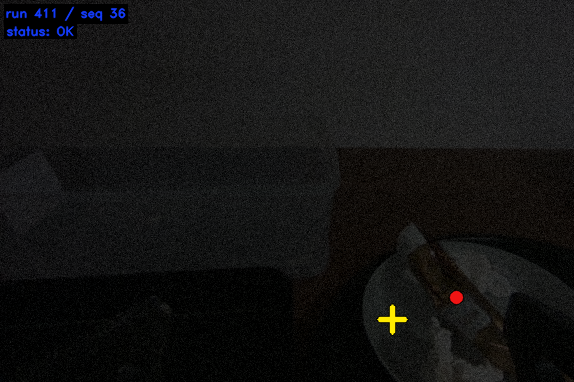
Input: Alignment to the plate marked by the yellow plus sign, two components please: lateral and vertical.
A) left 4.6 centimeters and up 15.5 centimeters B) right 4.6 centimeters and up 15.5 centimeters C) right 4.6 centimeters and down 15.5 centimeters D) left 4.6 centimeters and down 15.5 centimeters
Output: C) right 4.6 centimeters and down 15.5 centimeters
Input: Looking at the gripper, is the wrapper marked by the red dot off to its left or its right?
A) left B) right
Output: B) right
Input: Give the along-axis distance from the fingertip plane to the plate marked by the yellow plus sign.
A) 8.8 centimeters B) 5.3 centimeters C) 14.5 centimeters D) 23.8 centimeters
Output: C) 14.5 centimeters
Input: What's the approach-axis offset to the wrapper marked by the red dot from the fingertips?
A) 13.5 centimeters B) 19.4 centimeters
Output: A) 13.5 centimeters
